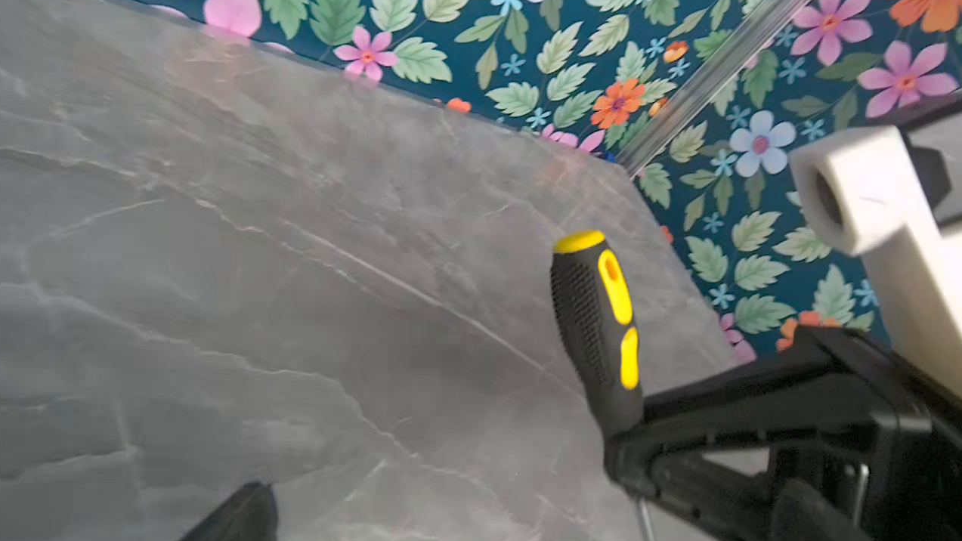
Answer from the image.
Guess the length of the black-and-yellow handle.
6.3 cm.
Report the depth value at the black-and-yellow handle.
15.7 cm.
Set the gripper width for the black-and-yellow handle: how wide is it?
2.3 cm.
